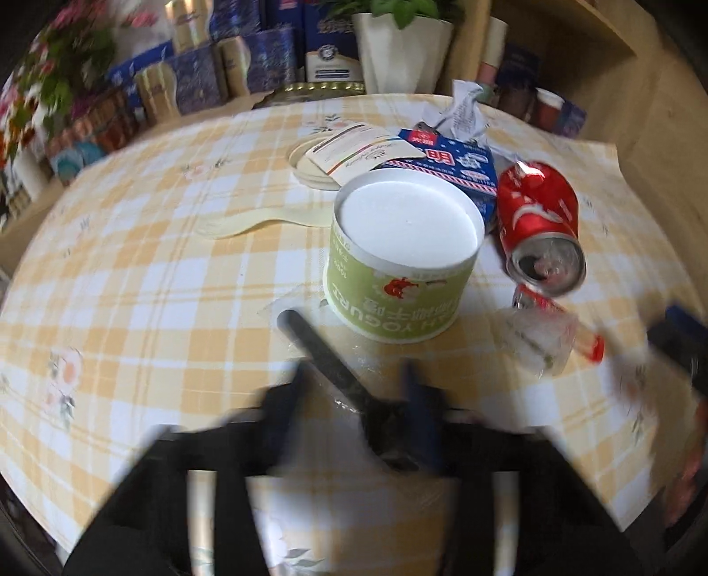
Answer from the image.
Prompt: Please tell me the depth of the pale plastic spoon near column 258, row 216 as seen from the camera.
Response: 18.8 cm

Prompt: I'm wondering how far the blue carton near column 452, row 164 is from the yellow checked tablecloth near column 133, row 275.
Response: 25.5 cm

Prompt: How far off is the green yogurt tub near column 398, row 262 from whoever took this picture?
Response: 10.6 cm

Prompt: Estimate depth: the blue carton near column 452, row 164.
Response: 17.5 cm

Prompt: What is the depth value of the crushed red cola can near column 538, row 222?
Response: 12.5 cm

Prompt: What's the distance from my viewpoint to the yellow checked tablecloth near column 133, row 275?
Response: 15.9 cm

